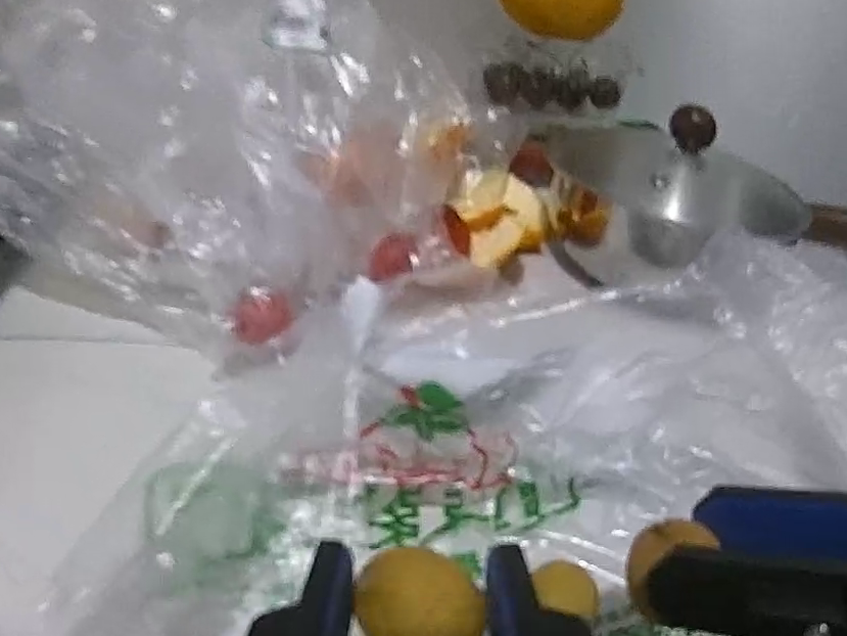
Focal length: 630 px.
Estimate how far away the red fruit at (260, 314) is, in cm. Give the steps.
Physical size ≈ 2.9 cm
Edges: (233, 331), (286, 299)
Size in the image = √((286 − 233)² + (331 − 299)²) = 62 px
Depth = focal length × physical size / size in the image = 630 × 2.9 / 62 = 29.5 cm
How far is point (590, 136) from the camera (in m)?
0.354
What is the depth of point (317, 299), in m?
0.287
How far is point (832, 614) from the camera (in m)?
0.089
